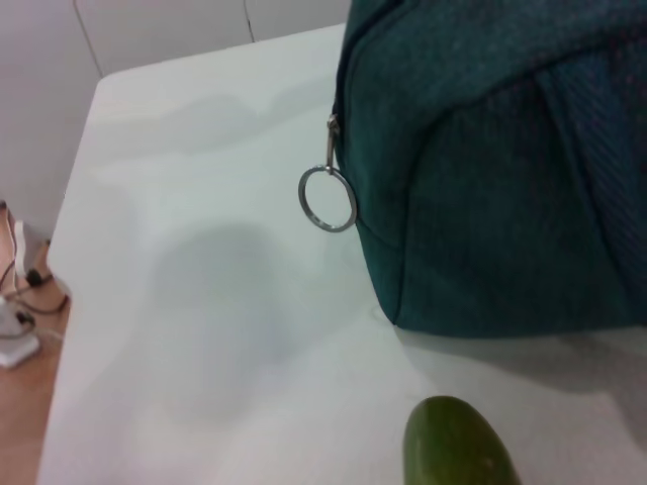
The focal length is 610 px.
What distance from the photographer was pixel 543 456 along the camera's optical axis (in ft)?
0.826

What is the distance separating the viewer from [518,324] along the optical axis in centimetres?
23.7

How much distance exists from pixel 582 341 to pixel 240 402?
0.167 metres

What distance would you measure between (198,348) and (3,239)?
5.670ft

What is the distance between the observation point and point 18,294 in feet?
5.338

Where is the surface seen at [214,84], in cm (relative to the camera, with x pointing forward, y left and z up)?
(61.5, 11.6, 16.0)

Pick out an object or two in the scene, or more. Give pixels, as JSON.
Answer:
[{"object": "ring", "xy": [327, 199]}, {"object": "bag", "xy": [505, 151]}]

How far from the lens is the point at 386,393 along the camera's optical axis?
28.6cm

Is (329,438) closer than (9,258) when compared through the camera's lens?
Yes

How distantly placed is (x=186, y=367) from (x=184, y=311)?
0.141 ft

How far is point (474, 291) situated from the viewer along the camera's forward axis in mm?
227

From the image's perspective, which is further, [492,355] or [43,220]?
[43,220]

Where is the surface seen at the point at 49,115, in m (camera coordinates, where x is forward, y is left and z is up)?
(1.604, 0.730, 0.334)

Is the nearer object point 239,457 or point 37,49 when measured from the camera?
point 239,457

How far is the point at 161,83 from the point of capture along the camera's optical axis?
63.3cm

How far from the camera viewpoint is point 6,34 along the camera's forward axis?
1.465m

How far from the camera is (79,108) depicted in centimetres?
161.3

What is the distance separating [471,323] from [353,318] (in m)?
0.090
